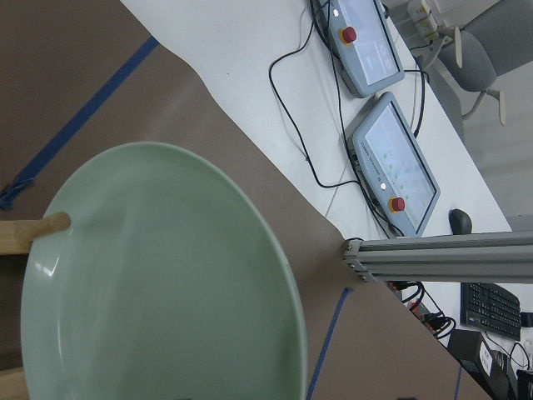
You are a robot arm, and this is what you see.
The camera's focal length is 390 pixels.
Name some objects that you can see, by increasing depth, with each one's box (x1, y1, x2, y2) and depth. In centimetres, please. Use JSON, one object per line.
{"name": "pale green plate", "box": [22, 142, 306, 400], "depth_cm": 22.7}
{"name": "tablet with red button", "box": [314, 0, 404, 98], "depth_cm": 82.1}
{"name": "tablet with red button", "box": [348, 92, 440, 237], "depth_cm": 84.3}
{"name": "black computer mouse", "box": [449, 208, 472, 235], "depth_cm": 103.9}
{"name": "black keyboard", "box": [461, 282, 521, 341], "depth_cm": 113.1}
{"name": "gray office chair", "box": [438, 0, 533, 125], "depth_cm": 180.7}

